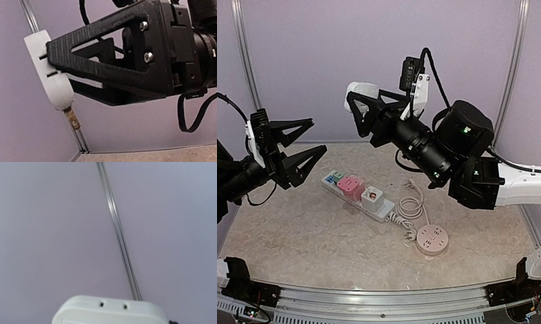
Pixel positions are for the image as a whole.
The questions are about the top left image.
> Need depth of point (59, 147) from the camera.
95.1 centimeters.
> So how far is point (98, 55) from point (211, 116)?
75.5 centimeters.
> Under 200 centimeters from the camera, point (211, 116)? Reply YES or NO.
YES.
